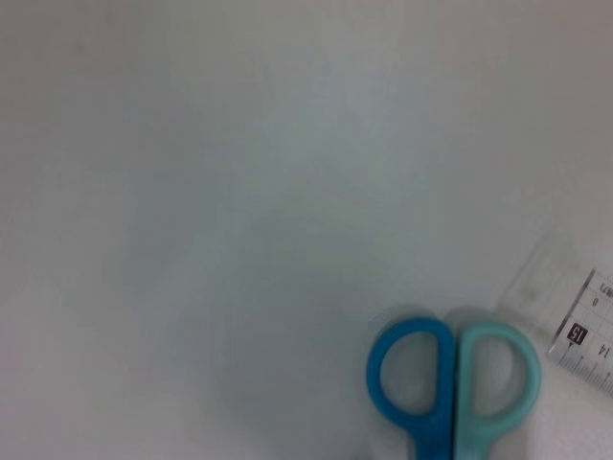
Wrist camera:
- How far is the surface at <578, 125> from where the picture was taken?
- Approximately 0.182 meters.
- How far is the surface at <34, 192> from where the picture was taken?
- Approximately 0.180 meters.
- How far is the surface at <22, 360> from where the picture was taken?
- Approximately 0.181 meters.
